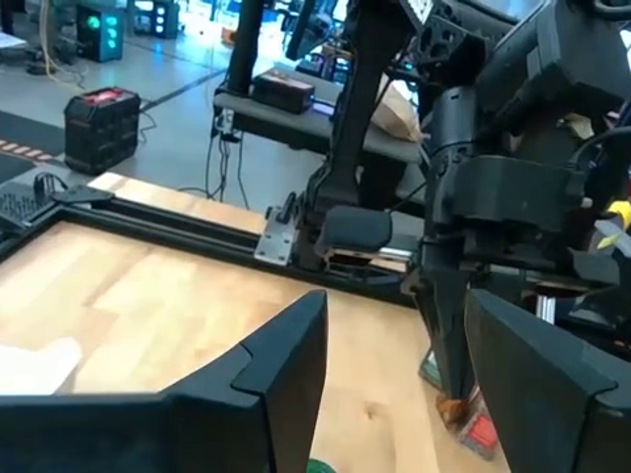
How far does the camera sit from point 484,255 (meters)? Roughly is fine. Digits only.
0.24
Distance from point 12,63 to point 23,49 (meters)? Roughly is fine. Digits only.
0.14
Which of point 291,422 and point 176,239 is at the greater distance from the camera?
point 176,239
How far off is point 23,49 from whoever took this picture (meters)? Roughly is fine. Digits only.
3.66
How far does the camera sit from point 75,266 (meters)? Roughly is fine. Digits only.
0.57
What's the depth to point 196,117 (meters)? Roughly is fine. Digits only.
3.62
depth of point 12,63
[meters] Roughly is fine. Digits only.
3.67
how far is point 291,422 from point 75,266 in real life
[meters] Roughly is fine. Digits only.
0.58
